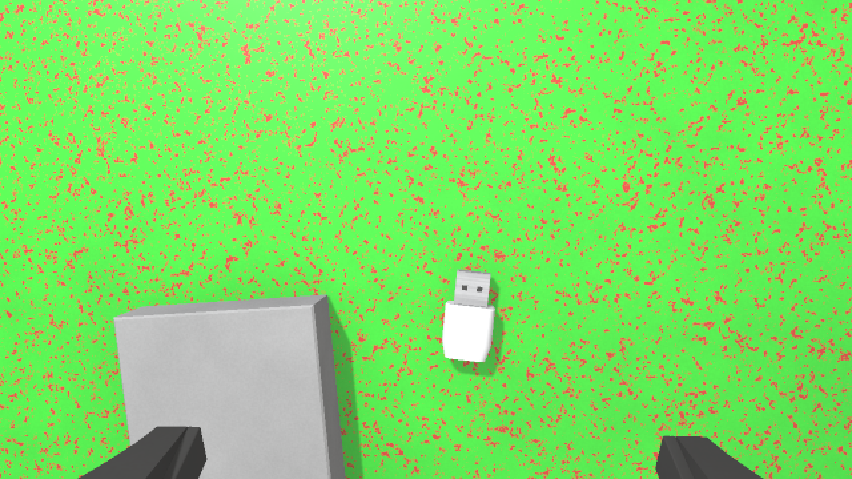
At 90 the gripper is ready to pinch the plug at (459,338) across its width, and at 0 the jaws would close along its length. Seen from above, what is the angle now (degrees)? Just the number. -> 85
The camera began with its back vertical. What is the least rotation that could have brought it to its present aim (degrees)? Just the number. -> 82
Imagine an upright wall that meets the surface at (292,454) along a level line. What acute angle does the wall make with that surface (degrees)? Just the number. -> 90
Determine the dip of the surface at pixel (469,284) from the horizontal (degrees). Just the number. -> 0
